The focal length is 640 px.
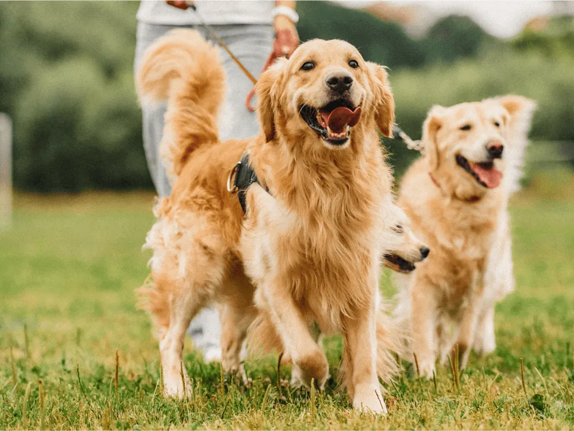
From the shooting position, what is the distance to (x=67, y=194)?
21.0m

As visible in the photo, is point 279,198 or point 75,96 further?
point 75,96

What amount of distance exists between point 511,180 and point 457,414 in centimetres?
243

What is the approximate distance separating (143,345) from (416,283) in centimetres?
189

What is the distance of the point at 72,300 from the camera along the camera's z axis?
255 inches

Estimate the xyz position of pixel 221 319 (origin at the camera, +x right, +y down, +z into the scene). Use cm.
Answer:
(-37, 59, 363)

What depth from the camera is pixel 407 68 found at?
17.5m

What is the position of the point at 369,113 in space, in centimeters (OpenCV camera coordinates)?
(36, -45, 280)

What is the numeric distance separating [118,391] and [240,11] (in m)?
2.24

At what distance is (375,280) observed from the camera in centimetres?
294

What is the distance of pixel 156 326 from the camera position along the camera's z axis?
11.7 feet

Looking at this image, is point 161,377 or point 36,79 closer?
point 161,377

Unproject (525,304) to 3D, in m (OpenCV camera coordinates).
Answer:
(2.16, 0.81, 5.73)

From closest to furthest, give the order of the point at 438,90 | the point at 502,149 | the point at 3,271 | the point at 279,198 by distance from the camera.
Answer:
the point at 279,198, the point at 502,149, the point at 3,271, the point at 438,90

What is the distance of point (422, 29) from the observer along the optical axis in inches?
571

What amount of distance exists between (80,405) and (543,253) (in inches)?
319

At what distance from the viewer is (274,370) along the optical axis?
337 cm

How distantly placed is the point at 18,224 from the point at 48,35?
24.9 ft

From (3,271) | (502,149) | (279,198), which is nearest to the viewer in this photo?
(279,198)

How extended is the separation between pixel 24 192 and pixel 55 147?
6.19ft

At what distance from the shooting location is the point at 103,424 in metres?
2.40

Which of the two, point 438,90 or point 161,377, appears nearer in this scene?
point 161,377

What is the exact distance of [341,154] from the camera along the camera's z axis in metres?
2.77
